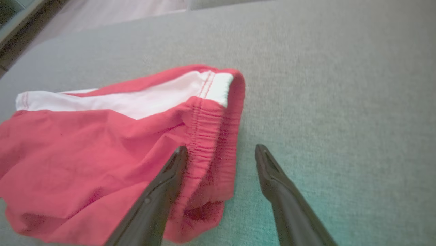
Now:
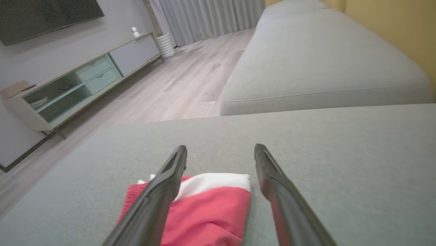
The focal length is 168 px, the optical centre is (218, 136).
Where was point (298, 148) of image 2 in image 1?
[286, 35]
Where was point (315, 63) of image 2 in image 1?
out of view
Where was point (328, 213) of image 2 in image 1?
[316, 108]
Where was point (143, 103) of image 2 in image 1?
[96, 15]
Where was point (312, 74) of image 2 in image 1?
out of view
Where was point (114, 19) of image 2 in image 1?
out of view
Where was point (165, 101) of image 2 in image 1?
[123, 11]
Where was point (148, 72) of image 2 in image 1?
out of view
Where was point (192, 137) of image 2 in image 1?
[147, 35]
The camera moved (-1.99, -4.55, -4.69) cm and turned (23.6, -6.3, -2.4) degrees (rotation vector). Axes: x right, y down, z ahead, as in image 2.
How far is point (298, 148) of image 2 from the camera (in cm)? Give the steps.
Same point in image 1: (286, 35)
Lens distortion: small
With the camera's turn undone = (286, 35) rotated by (-23.6, 6.3, 2.4) degrees = (300, 114)
Parallax in y = 114 - 148 = -34 px
Pixels from centre = 114 - 136 = -22 px
Depth = (focal length * move down - pixels from centre * move ahead) / parallax = (168 * (-4.55) - (-22) * (-4.69)) / (-34) = (-764.4 - 103.18) / (-34) = -867.58 / (-34) = 25.5 cm
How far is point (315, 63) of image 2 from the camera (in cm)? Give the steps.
Same point in image 1: out of view, so can't triangulate
Depth by eye ≈ 49.2 cm
